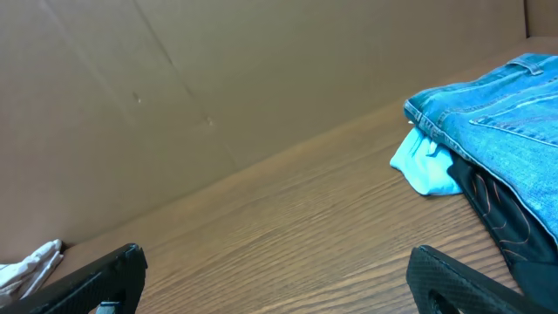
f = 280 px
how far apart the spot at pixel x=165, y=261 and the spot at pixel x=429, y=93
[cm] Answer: Approx. 49.4 centimeters.
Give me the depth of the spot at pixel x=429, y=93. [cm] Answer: Approx. 41.5 centimeters.
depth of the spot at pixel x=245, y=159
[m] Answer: Approx. 0.643 meters.
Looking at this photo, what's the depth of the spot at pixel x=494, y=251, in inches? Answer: Approx. 9.7 inches.
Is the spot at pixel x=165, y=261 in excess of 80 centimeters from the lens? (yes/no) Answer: No.
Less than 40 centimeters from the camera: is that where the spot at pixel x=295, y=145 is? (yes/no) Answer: No.
